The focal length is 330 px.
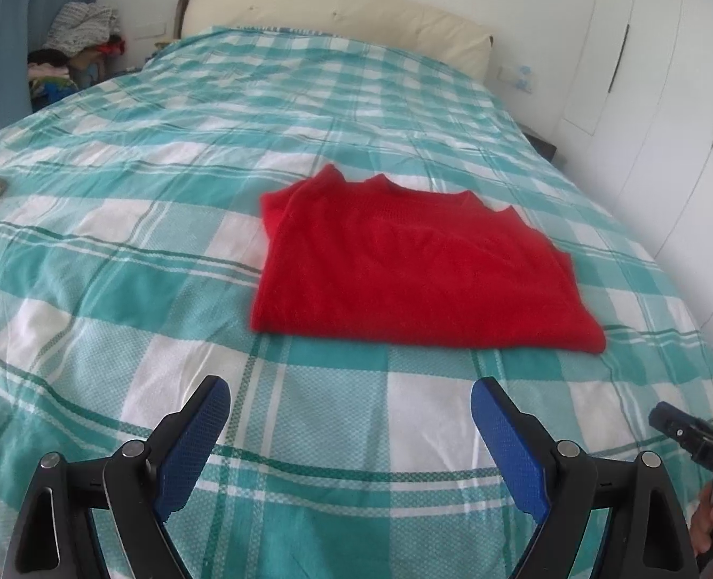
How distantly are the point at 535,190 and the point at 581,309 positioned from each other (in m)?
0.38

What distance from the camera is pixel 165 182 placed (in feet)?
1.18

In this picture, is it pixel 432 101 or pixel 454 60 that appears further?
pixel 454 60

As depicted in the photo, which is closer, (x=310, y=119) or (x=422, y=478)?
(x=422, y=478)

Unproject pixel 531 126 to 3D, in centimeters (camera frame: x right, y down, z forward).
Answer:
(115.3, -106.1, 174.8)

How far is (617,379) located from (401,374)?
25.9 centimetres

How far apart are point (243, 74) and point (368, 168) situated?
94.9 cm

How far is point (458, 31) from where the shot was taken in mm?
1268

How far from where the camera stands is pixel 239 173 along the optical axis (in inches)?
15.67

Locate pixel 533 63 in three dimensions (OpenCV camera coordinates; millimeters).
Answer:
(1098, -1386, 1455)

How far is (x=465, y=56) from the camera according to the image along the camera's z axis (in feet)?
4.40

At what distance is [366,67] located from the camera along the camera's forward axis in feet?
3.93

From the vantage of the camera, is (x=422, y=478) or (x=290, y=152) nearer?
(x=422, y=478)

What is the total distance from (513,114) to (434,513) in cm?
219.8

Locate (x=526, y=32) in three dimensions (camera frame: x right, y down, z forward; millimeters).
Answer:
(1031, -1535, 1322)

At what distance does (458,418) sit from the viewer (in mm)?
214

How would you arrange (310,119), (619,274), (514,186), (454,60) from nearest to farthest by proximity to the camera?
(619,274)
(514,186)
(310,119)
(454,60)

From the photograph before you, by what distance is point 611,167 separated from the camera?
4.145ft

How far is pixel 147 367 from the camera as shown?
0.633ft

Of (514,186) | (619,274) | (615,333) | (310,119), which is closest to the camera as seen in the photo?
(615,333)

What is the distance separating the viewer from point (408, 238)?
33.9 cm

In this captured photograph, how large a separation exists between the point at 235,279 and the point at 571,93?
233.7cm

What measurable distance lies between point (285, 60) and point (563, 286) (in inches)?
54.52
